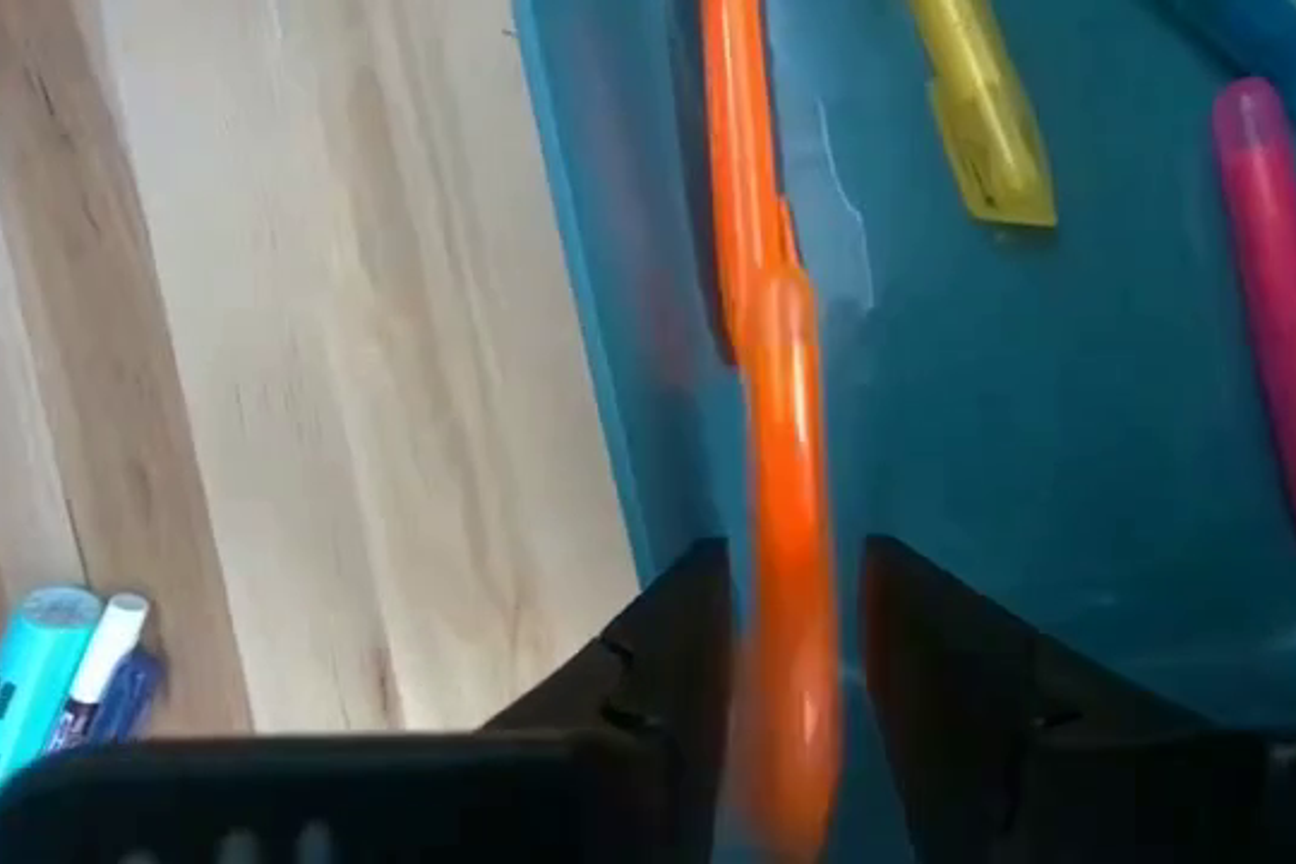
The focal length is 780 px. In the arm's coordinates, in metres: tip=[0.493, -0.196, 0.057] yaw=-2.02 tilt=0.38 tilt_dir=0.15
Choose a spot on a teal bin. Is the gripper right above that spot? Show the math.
Teal bin: pixel (1052, 445)
Going straight down, the gripper lands at: (835, 512)
Error right in the image ≈ 0.043 m
Error up in the image ≈ 0.015 m
Image right, in the arm's axes = (cos(yaw), sin(yaw)) = (cos(-2.02), sin(-2.02)) = (-0.434, -0.901)
Image up, in the arm's axes = (-sin(yaw), cos(yaw)) = (0.901, -0.434)
Move = error right · image right + error up · image up = 0.043 · (-0.434, -0.901) + 0.015 · (0.901, -0.434) = (-0.005, -0.045) m
Goal = tip + move = (0.493, -0.196) + (-0.005, -0.045) = (0.488, -0.241) m
Distance to move = √((-0.005)² + (-0.045)²) = 0.045 m
Lined up (within 0.02 m)? 0.045 ≥ 0.02, so no
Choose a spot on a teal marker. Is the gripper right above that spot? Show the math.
Teal marker: pixel (44, 644)
Going straight down, the gripper lands at: (835, 512)
Error right in the image ≈ -0.193 m
Error up in the image ≈ -0.037 m
Image right, in the arm's axes = (cos(yaw), sin(yaw)) = (cos(-2.02), sin(-2.02)) = (-0.434, -0.901)
Image up, in the arm's axes = (-sin(yaw), cos(yaw)) = (0.901, -0.434)
Move = error right · image right + error up · image up = -0.193 · (-0.434, -0.901) + (-0.037) · (0.901, -0.434) = (0.050, 0.190) m
Goal = tip + move = (0.493, -0.196) + (0.050, 0.190) = (0.543, -0.006) m
Distance to move = √(0.050² + 0.190²) = 0.196 m
Lined up (within 0.02 m)? 0.196 ≥ 0.02, so no
